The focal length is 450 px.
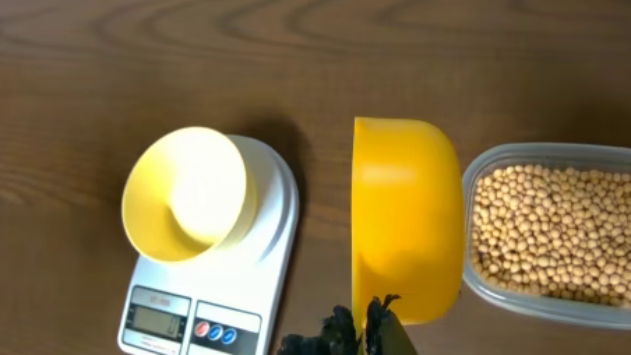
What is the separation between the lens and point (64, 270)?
50.6 cm

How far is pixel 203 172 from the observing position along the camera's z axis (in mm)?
425

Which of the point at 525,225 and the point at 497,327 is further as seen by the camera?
the point at 497,327

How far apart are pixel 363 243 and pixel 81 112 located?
22.30 inches

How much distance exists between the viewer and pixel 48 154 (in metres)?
0.574

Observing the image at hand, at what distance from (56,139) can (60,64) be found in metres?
0.113

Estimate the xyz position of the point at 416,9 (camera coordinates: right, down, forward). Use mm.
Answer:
(107, -177, 472)

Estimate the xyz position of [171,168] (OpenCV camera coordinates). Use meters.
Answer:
(-0.132, -0.008, 0.427)

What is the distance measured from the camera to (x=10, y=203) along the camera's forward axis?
0.567 meters

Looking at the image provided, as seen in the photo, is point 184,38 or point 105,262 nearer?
point 105,262

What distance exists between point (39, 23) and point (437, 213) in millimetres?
735

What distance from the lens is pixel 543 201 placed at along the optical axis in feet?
1.042

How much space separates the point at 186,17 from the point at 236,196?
288 millimetres

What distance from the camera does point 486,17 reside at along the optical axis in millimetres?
442

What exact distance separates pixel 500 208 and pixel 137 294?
1.113 feet

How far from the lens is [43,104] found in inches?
23.94

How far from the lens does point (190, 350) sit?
41.0 cm

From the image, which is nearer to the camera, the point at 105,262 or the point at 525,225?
the point at 525,225

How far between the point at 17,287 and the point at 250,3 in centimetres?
41.6

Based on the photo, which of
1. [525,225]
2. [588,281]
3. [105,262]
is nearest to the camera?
[588,281]

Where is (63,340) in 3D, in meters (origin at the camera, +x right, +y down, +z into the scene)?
(-0.257, 0.167, 0.477)

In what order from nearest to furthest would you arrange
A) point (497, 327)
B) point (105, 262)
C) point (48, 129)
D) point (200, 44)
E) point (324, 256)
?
point (497, 327) → point (324, 256) → point (105, 262) → point (200, 44) → point (48, 129)

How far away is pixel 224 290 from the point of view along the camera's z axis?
41.1 cm
